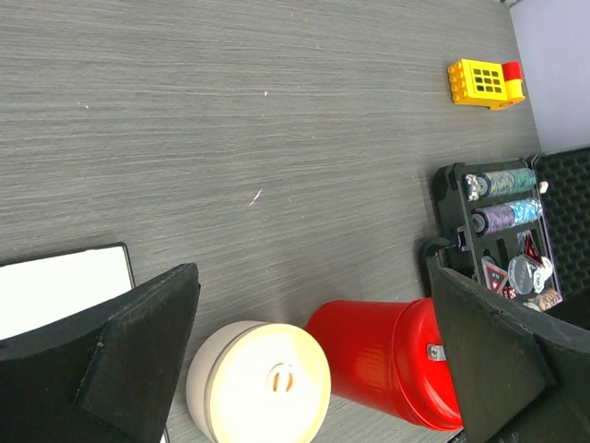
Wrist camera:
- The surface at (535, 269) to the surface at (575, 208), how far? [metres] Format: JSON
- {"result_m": 0.152}
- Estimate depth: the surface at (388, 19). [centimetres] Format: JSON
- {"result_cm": 59.3}
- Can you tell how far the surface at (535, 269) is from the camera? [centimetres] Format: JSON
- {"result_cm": 60.5}
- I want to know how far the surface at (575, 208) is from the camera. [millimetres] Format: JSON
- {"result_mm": 654}
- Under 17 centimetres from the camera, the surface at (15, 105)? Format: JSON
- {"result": false}
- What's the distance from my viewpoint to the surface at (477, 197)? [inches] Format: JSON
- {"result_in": 21.8}
